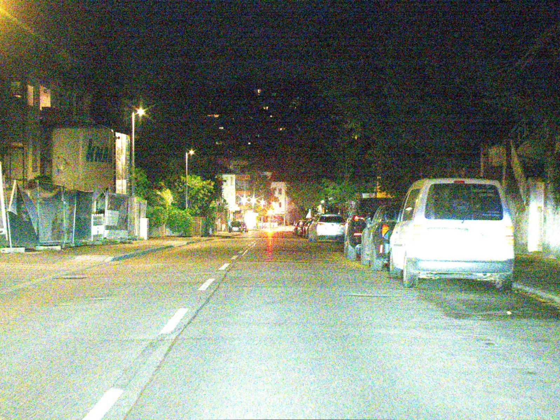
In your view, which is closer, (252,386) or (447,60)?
(252,386)

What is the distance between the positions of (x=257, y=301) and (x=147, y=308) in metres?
1.62

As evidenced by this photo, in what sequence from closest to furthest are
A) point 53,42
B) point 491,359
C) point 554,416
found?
point 554,416, point 491,359, point 53,42

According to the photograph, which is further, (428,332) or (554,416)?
(428,332)

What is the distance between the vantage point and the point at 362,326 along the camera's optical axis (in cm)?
1328

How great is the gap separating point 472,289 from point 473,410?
11.1 m

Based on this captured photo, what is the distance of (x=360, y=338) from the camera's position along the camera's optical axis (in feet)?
39.7

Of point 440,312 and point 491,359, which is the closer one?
point 491,359

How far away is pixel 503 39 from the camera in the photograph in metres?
27.8

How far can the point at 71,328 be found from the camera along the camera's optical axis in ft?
42.5

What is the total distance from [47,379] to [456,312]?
6735mm

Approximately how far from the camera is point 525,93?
26101mm

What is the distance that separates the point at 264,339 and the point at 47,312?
13.2 ft

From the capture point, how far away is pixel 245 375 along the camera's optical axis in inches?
385

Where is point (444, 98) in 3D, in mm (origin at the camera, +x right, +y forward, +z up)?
(5184, 37782, 3509)

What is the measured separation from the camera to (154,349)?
1127cm

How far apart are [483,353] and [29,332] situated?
492 centimetres

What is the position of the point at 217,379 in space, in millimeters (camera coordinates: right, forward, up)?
(-486, 9416, -1322)

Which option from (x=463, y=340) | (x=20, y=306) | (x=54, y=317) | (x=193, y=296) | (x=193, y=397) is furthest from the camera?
(x=193, y=296)

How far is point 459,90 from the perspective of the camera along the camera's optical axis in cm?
3649

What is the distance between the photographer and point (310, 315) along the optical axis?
1435 cm

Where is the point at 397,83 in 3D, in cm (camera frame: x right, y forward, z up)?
(417, 4246, 446)

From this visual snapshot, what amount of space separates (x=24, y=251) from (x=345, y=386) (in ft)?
71.4
